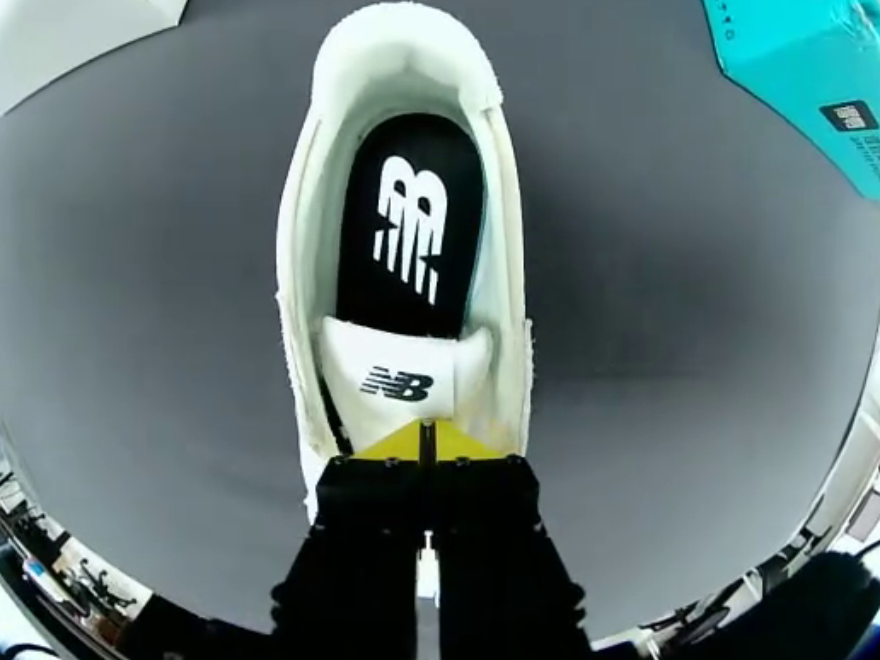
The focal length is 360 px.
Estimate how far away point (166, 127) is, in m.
0.171
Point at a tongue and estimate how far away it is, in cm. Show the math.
Location: (387, 381)
Edge pixels: (326, 383), (477, 395)
Size in the image = sqrt((477 - 326)^2 + (395 - 383)^2) = 151 px
Actual size ≈ 4.8 cm
Depth = focal length * actual size / size in the image = 360 * 4.8 / 151 = 11.4 cm
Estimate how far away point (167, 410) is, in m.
0.203
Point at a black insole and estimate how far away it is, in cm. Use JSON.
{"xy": [413, 203], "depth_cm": 14.1}
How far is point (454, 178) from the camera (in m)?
0.135
